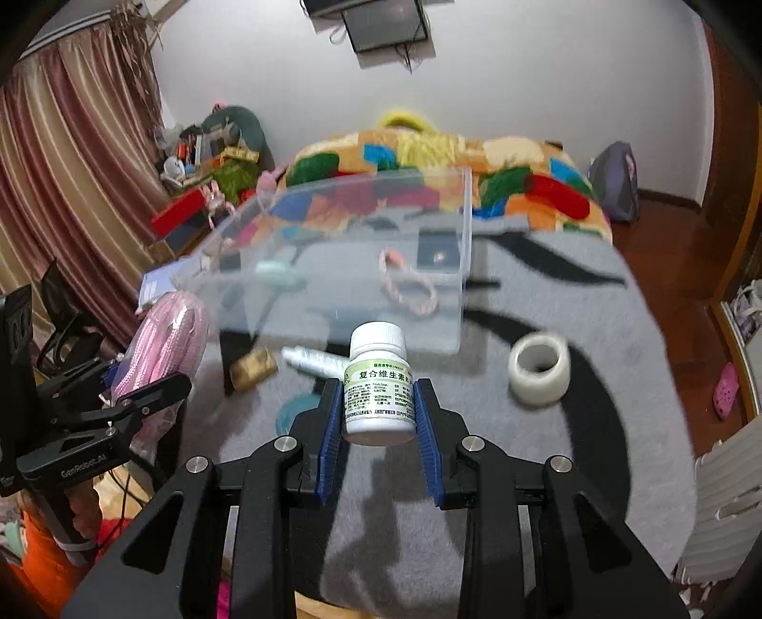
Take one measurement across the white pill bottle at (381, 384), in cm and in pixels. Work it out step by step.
Physical span ≈ 2.6 cm
Opposite edges: (344, 384), (412, 384)
Apparent span = 412 - 344 = 68 px
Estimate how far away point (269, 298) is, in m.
0.21
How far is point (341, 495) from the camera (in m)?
0.14
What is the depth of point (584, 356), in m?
0.16
